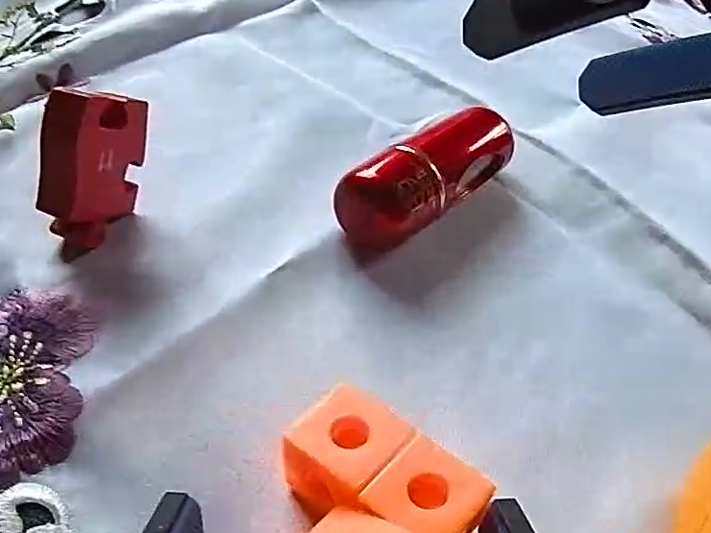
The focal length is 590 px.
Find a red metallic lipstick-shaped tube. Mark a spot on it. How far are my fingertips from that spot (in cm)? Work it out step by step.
Where the fingertips would meet: pixel (337, 507), depth ≈ 13.1 cm
Red metallic lipstick-shaped tube: pixel (399, 191), depth ≈ 15.9 cm
Forward = object depth - fingertip depth = 15.9 - 13.1 = 2.8 cm
Right of the fingertips ≈ 1.7 cm
Down from the fingertips ≈ -8.0 cm
Straight-line distance = √(forward² + right² + down²) = √(2.8² + 1.7² + (-8.0)²) = 8.6 cm
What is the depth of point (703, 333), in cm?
16.5
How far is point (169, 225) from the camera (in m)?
0.174
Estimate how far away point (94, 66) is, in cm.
22.4
